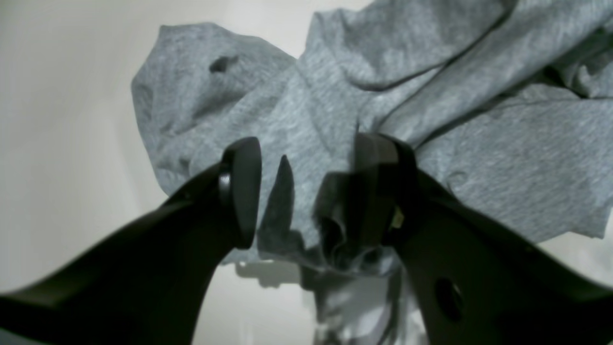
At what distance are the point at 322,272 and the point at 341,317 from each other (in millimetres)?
38

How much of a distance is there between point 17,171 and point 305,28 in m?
0.306

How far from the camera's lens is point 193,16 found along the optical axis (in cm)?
23.6

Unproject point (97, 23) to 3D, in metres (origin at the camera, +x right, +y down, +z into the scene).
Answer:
(-0.200, -0.142, 0.240)

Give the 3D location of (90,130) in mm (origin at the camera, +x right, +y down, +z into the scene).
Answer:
(-206, -42, 240)

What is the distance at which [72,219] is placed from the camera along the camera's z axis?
236 mm

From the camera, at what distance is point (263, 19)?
0.752 feet

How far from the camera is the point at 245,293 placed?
0.724ft

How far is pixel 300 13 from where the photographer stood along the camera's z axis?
0.745ft

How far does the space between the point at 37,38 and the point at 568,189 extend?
1.535ft

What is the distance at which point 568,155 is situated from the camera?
6.81 inches

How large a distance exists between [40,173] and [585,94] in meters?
0.457

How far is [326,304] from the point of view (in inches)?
8.27

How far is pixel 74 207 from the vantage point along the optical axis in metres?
0.236

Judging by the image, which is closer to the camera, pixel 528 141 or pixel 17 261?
pixel 528 141

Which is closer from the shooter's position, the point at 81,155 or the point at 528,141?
the point at 528,141

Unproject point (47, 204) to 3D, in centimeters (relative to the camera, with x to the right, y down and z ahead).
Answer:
(-24.7, 2.7, 23.9)

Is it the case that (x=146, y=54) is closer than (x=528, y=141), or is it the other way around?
(x=528, y=141)

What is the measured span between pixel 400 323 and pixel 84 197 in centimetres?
29.5

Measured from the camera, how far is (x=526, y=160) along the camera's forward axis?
0.563 ft

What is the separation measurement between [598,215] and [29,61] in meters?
0.495
